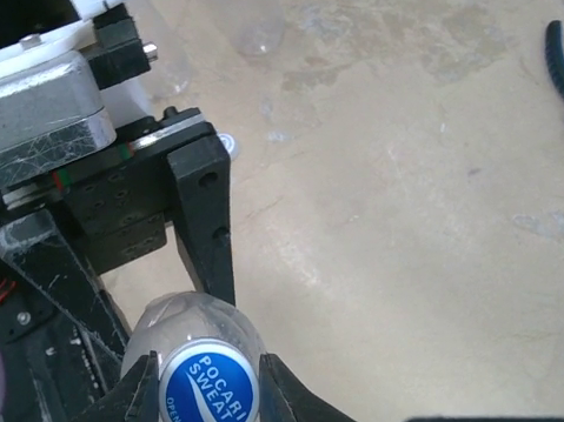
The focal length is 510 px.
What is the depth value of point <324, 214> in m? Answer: 0.498 meters from the camera.
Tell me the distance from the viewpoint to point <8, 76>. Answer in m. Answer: Maybe 0.119 meters.
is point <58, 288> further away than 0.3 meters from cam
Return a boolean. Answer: False
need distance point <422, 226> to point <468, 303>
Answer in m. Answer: Straight line: 0.077 meters.
